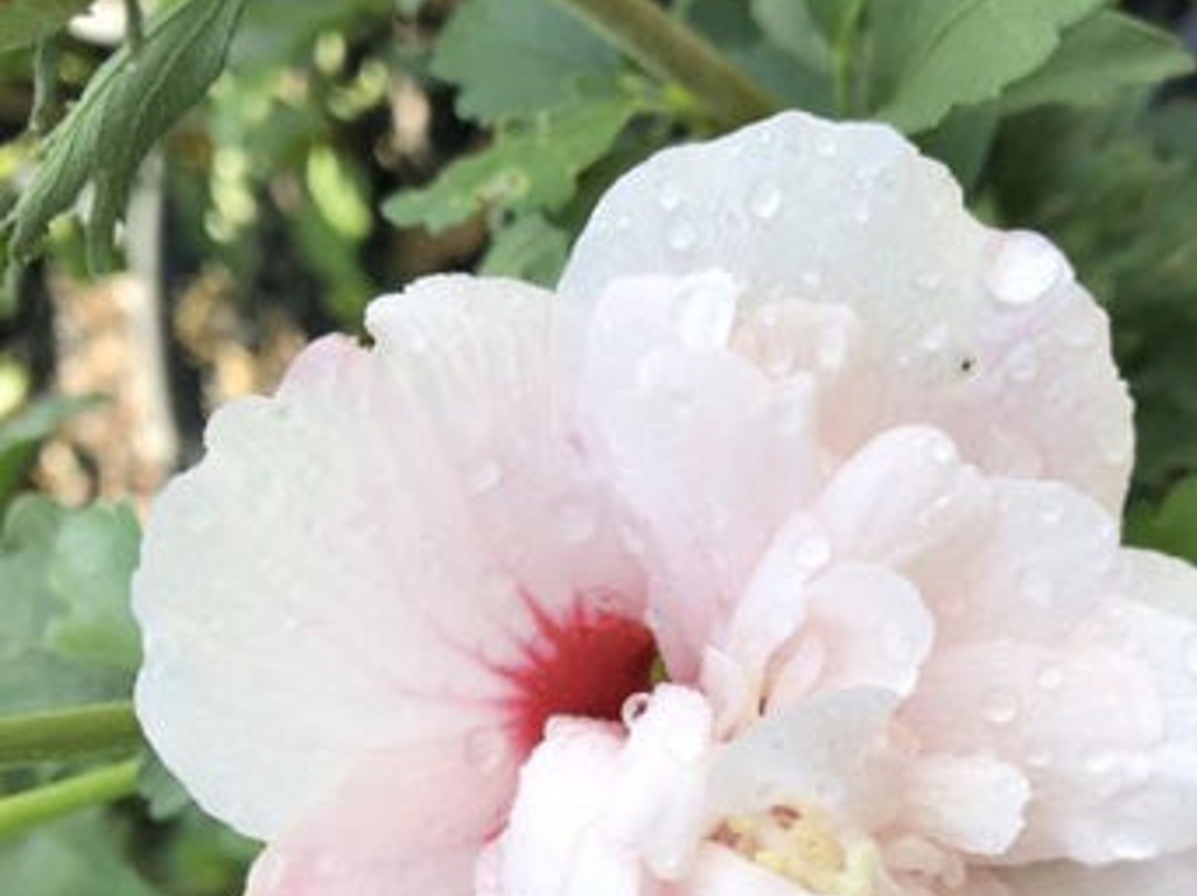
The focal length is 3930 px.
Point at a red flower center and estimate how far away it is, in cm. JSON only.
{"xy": [579, 666], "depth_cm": 26.8}
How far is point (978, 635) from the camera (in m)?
0.258
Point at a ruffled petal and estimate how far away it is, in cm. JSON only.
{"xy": [897, 288], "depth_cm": 26.4}
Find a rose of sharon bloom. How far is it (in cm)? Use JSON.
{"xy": [705, 736], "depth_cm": 25.0}
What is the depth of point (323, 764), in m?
0.257
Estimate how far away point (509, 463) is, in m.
0.261
